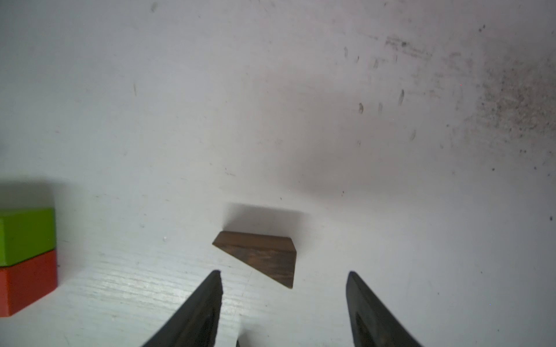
[request] How far apart are the surface at 279,298 and the surface at 51,25 in real space, point to point?
a) 58 cm
b) 13 cm
c) 6 cm
d) 28 cm
[reply] d
[request] How far apart are the surface at 189,47 and the surface at 124,156 in real space, point to point?
a) 7 cm
b) 14 cm
c) 10 cm
d) 5 cm
[reply] c
[request] How far apart are the surface at 137,219 and the surface at 239,249 in real space, point to point?
a) 6 cm
b) 9 cm
c) 3 cm
d) 4 cm
[reply] b
[request] Relative to the camera, is the surface at 314,95 nearer than the surface at 239,249?
a) No
b) Yes
[reply] a
[request] How far back from the lens is the surface at 124,156?
a) 29 cm
b) 16 cm
[reply] b
[request] depth from camera for the surface at 279,298
a) 29 cm
b) 17 cm
[reply] b
